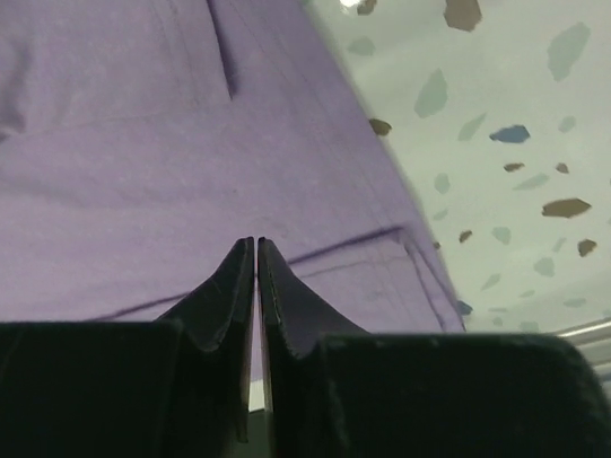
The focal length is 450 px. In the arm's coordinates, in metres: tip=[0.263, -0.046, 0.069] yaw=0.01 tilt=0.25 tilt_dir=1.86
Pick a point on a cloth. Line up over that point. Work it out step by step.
Cloth: pixel (120, 102)
Spot straight below the gripper: (265, 149)
Offset right in the picture ≈ -0.063 m
Offset up in the picture ≈ 0.023 m
Picture right, in the arm's axes = (cos(yaw), sin(yaw)) = (cos(0.01), sin(0.01)) = (1.000, 0.010)
Picture up, in the arm's axes = (-sin(yaw), cos(yaw)) = (-0.010, 1.000)
Move = offset right · picture right + offset up · picture up = -0.063 · (1.000, 0.010) + 0.023 · (-0.010, 1.000) = (-0.063, 0.022) m
Target = tip + move = (0.263, -0.046) + (-0.063, 0.022) = (0.200, -0.024) m
Length of the move = √((-0.063)² + 0.022²) = 0.067 m
Lined up to begin with (within 0.02 m)? 0.067 ≥ 0.02, so no
